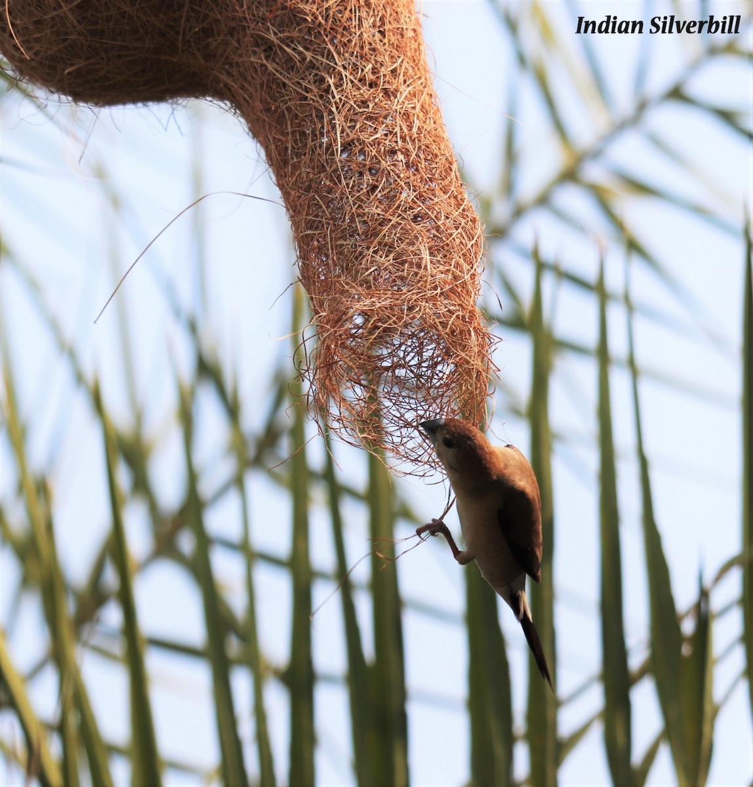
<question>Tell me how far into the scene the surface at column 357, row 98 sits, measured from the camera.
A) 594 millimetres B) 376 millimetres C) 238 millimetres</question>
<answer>A)</answer>
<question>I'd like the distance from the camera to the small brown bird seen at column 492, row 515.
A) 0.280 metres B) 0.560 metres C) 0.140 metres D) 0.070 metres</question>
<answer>B)</answer>
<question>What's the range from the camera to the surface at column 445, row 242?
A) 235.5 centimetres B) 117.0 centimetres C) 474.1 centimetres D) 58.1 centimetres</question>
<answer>D)</answer>
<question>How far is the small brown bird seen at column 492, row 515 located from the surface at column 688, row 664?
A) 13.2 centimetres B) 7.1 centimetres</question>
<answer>A)</answer>
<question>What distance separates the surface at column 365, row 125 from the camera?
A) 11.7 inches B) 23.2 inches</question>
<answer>B)</answer>
